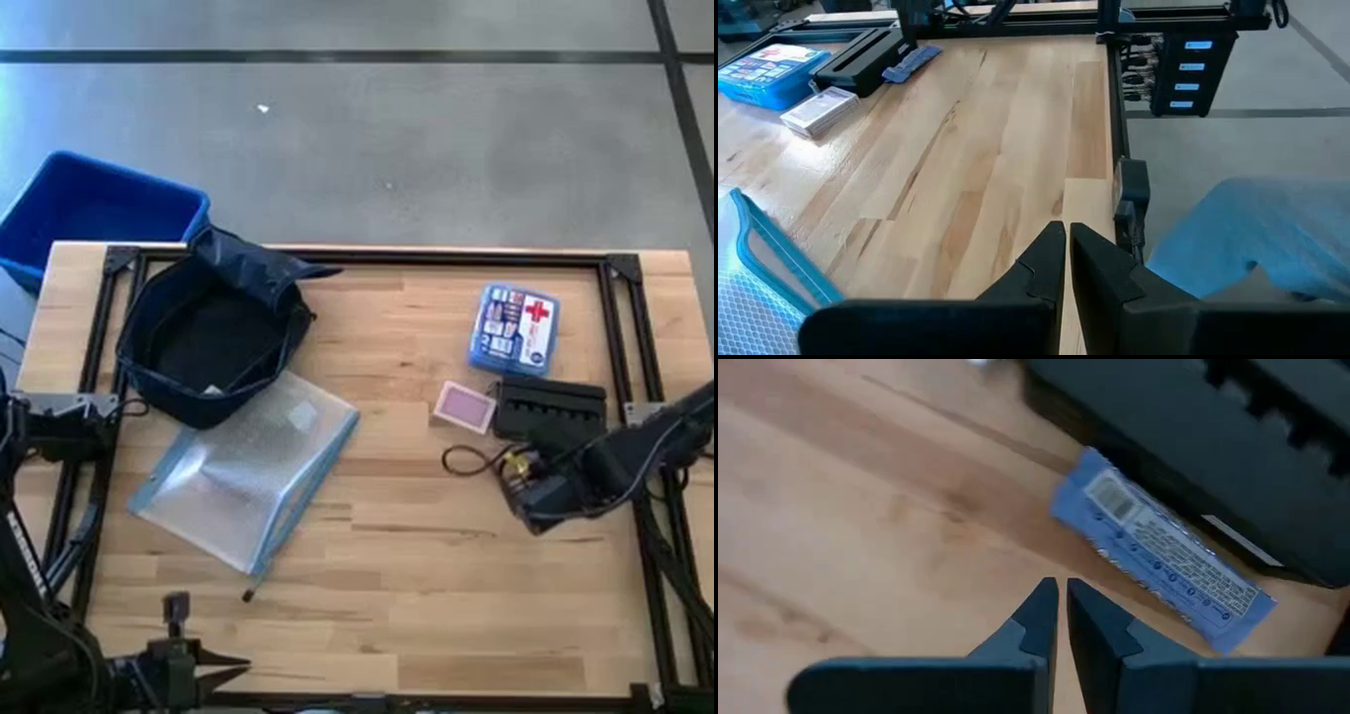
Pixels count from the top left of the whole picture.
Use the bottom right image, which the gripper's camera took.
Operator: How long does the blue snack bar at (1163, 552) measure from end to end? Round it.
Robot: About 5 in
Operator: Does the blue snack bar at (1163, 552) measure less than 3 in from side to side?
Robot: Yes
